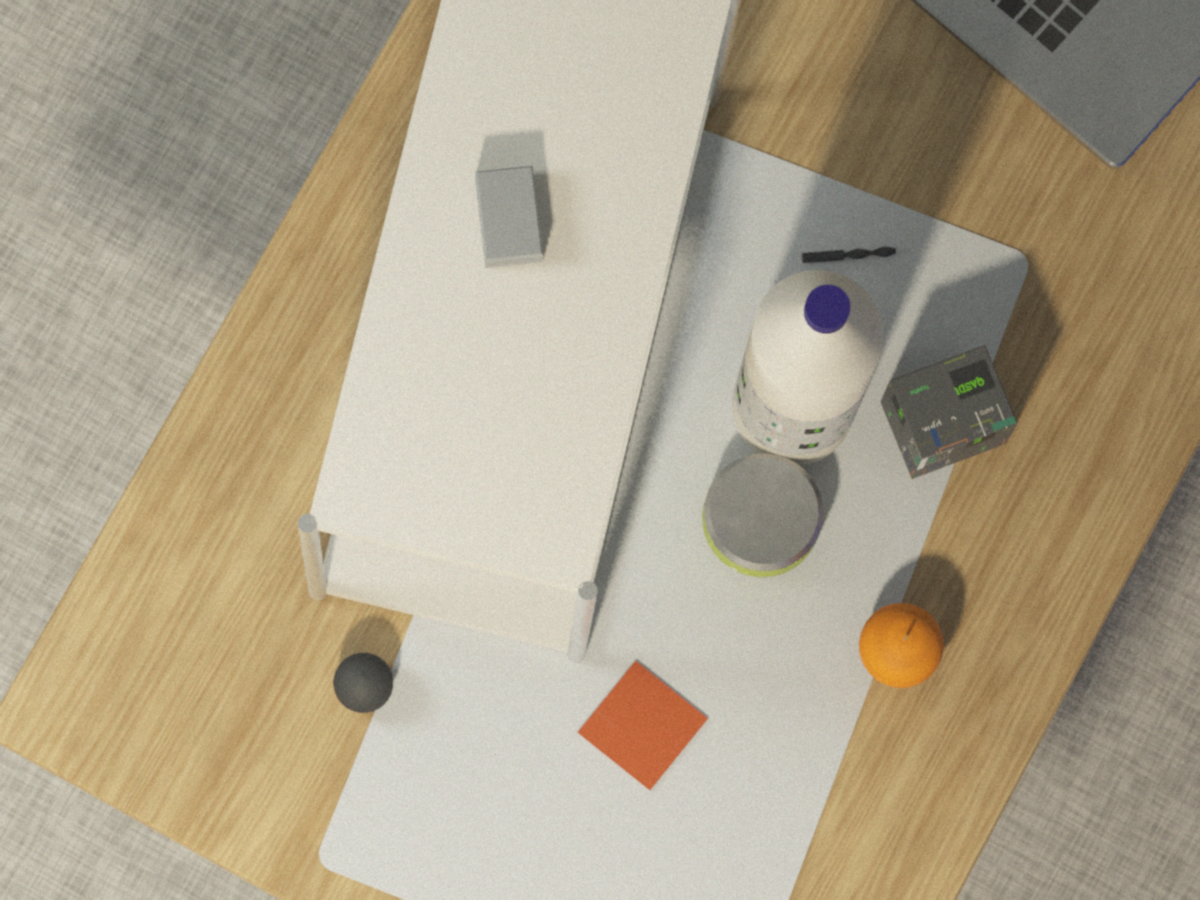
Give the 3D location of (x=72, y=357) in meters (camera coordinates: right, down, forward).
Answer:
(-0.458, -0.080, 4.040)

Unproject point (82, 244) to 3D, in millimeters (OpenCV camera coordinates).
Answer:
(-451, -179, 4060)

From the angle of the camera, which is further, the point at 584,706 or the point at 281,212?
the point at 281,212

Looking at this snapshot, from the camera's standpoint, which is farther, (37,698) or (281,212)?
(281,212)

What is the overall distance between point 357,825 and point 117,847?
71.8 cm

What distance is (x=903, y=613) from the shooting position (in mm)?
3275

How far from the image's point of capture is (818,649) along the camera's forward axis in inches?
130.66

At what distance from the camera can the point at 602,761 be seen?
3.297 meters

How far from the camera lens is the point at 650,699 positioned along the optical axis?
10.843 feet

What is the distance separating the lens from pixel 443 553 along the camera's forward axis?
3056 mm

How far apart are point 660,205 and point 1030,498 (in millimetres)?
411

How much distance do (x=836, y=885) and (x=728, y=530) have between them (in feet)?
0.860

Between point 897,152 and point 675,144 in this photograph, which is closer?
point 675,144

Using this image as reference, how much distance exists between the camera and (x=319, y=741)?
3.295 metres

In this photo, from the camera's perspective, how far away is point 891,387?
3.288 m

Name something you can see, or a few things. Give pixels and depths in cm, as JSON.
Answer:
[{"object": "can", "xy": [762, 515], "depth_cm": 330.1}]

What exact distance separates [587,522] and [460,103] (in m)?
0.298

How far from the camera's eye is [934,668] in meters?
3.282
